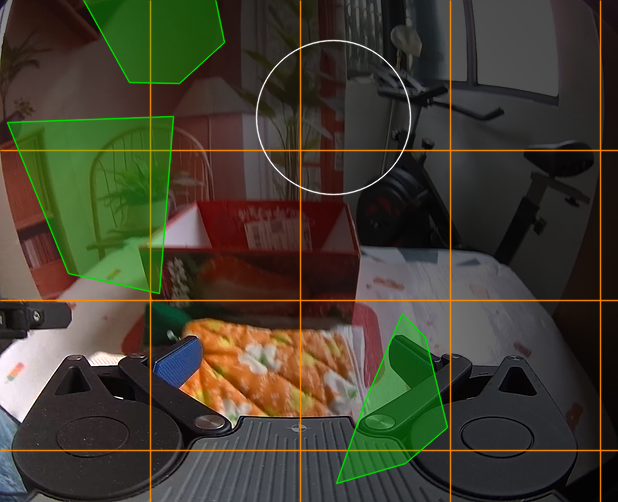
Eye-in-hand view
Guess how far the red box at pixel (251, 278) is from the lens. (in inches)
14.7 inches
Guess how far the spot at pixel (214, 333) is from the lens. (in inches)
10.6 inches
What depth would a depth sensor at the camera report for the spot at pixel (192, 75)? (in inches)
27.3 inches
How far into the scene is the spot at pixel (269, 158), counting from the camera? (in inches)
36.7 inches
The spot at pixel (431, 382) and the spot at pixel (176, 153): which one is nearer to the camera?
the spot at pixel (431, 382)
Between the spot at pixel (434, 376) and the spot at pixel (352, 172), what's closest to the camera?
the spot at pixel (434, 376)
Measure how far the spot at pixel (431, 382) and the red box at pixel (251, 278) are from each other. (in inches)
12.5 inches
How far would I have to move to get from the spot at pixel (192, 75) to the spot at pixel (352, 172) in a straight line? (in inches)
37.9 inches
